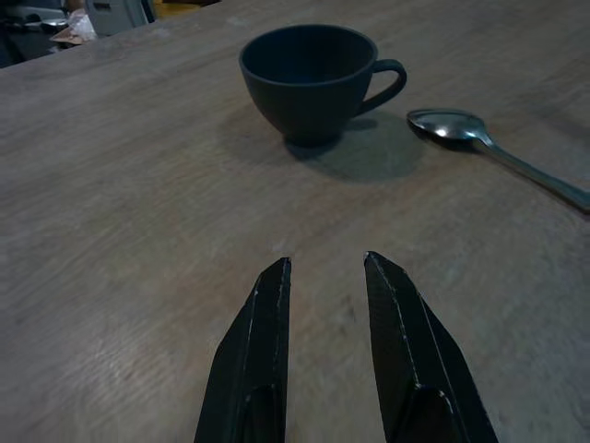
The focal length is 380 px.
Estimate depth: pixel column 265, row 253. In centimeters, please.
=> 22.4
How far is pixel column 325, row 167 from where the picture was taken (centimeters)?
=> 27.8
Is pixel column 135, row 148 more remote from the camera than pixel column 406, row 185?
=> Yes.
In this picture, how far from the camera is pixel column 451, row 413 (centimeters)?
=> 6.0
What distance separates pixel column 511, row 95 from the camera (centimeters)?
=> 33.2
Pixel column 299, row 195 — depth (centimeters)?
=> 25.8
Quick check: how far is pixel column 325, row 167 from pixel column 265, row 253 (centimeters)?
=> 8.9
